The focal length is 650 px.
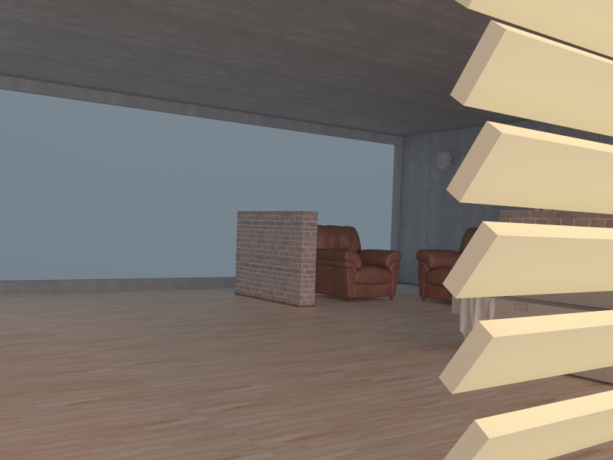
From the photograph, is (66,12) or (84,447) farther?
(66,12)

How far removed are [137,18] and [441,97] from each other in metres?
3.95

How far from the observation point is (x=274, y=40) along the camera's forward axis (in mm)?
5666

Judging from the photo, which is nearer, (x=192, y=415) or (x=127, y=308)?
(x=192, y=415)

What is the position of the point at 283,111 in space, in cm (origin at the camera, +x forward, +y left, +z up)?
(909, 32, 163)

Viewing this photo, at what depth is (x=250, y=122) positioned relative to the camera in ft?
30.6

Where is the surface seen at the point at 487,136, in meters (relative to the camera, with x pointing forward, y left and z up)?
(0.42, -0.12, 0.06)

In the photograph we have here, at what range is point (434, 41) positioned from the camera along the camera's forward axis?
18.2 feet

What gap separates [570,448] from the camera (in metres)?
0.52

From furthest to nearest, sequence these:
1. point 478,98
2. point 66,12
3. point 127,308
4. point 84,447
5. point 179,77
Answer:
point 179,77
point 127,308
point 66,12
point 84,447
point 478,98

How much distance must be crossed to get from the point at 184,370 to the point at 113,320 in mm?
2061

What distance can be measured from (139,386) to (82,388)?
29 cm

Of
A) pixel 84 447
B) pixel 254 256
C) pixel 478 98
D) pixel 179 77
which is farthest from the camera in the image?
pixel 254 256

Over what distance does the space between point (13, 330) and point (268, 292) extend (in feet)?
10.6

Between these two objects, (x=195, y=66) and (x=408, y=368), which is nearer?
(x=408, y=368)

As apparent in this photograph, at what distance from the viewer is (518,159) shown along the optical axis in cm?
44

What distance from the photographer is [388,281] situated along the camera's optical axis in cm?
824

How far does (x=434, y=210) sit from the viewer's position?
34.4ft

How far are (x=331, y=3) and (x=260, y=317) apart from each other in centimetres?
297

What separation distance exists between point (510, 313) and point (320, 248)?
4.36m

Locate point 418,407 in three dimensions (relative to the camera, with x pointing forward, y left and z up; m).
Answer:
(3.22, -0.55, -0.88)

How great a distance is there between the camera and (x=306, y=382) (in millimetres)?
3671

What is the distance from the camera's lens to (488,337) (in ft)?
1.37
